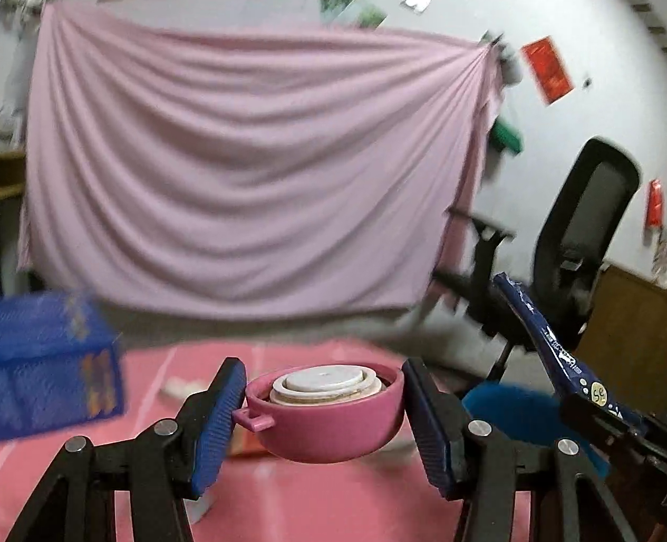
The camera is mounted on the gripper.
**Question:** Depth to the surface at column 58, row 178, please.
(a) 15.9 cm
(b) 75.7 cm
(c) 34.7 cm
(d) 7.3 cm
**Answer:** b

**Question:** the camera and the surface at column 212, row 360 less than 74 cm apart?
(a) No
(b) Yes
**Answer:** b

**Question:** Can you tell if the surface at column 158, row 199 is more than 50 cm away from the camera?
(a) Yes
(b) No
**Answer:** a

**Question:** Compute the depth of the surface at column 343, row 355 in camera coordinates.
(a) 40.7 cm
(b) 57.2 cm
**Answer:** a

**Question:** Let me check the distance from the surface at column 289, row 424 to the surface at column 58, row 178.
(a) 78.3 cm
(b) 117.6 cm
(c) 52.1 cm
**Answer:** b

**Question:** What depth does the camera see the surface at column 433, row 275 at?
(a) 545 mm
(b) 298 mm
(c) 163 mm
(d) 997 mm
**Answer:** d

